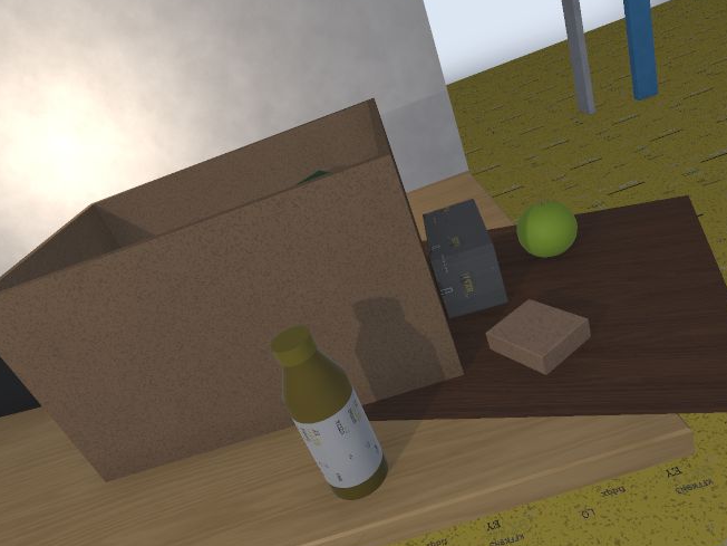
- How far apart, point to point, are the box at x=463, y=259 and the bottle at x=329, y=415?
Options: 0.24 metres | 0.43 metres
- 0.24 metres
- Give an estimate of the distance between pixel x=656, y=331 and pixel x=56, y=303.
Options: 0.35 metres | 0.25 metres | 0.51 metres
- 0.51 metres
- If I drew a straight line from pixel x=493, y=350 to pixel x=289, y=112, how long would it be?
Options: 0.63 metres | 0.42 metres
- 0.63 metres
